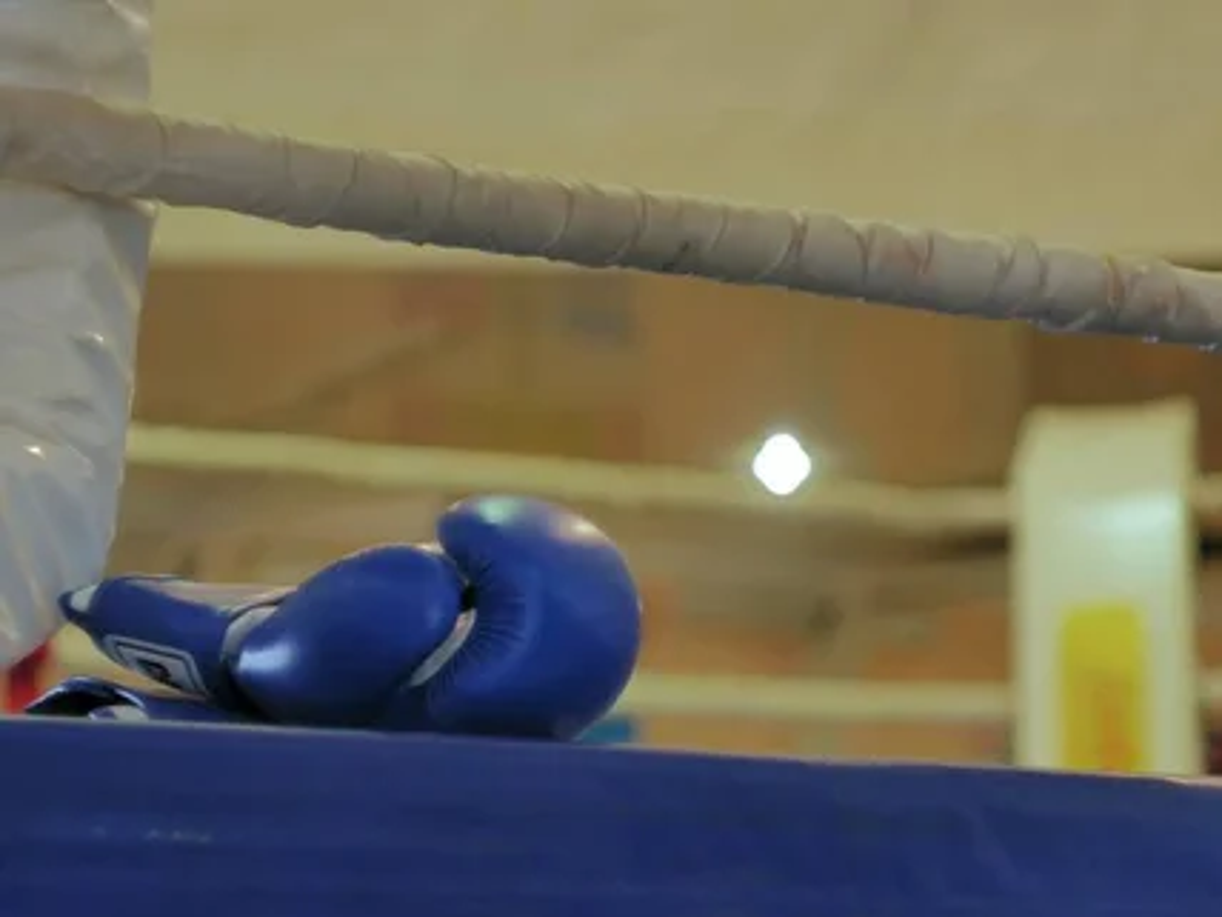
| the pair of blue boxing gloves long side (m) | 0.31 |
| the pair of blue boxing gloves observed depth (m) | 1.45 |
